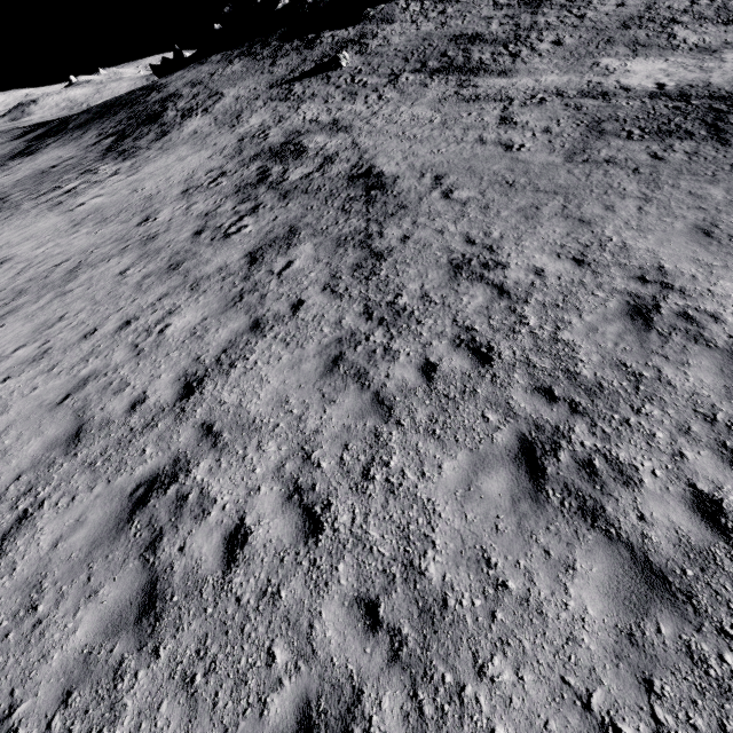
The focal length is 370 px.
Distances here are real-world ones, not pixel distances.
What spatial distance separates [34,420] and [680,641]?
420 inches

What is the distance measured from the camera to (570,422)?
5.46 metres

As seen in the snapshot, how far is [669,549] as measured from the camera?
13.3ft

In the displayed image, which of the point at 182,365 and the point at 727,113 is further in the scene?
the point at 727,113

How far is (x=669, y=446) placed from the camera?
16.2 ft

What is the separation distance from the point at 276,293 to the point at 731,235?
11.0 metres

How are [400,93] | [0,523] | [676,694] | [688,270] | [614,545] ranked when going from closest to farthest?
[676,694]
[614,545]
[0,523]
[688,270]
[400,93]

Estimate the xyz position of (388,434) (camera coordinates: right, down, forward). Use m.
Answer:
(0.35, 1.08, 5.82)

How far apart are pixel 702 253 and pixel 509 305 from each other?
4.53 meters

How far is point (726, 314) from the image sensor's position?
6590 millimetres

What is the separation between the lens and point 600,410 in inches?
217

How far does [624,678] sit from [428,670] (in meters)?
1.77

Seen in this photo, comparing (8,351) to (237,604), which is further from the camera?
(8,351)

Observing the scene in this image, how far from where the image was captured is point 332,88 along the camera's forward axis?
3083 cm

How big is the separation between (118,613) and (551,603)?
5.04m

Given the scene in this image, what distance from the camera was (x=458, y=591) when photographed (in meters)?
4.07

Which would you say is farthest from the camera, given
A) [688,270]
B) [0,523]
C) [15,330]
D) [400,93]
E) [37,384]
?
[400,93]

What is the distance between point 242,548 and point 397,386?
3.47m

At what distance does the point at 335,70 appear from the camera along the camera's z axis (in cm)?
3428

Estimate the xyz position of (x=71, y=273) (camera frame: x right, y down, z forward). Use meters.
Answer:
(-10.90, -3.45, 13.55)

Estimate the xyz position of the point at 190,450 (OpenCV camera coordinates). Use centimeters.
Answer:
(-299, 143, 623)

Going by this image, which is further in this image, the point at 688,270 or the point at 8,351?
the point at 8,351

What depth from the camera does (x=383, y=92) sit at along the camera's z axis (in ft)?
90.0
